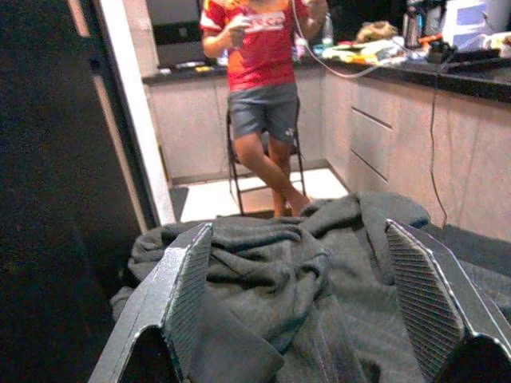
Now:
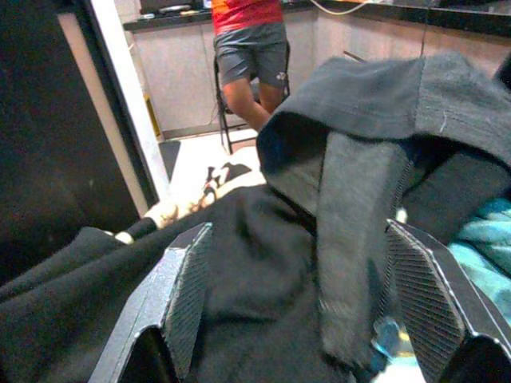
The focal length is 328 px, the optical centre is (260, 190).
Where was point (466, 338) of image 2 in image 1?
on the gripper
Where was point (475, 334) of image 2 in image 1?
on the gripper
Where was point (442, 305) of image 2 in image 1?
on the gripper
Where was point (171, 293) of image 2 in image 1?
on the gripper
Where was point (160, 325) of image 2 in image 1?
on the gripper
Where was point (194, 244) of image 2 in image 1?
on the gripper
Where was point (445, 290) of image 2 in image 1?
on the gripper
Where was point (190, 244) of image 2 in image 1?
on the gripper
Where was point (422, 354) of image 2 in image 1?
on the gripper
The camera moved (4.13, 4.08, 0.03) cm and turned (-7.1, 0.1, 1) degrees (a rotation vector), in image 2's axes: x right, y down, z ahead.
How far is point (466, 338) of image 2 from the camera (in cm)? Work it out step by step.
Match in image 1: it moves with the camera, so can't triangulate
Estimated depth ≈ 6.8 cm
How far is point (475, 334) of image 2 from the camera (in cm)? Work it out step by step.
Match in image 1: it moves with the camera, so can't triangulate
Estimated depth ≈ 6.6 cm
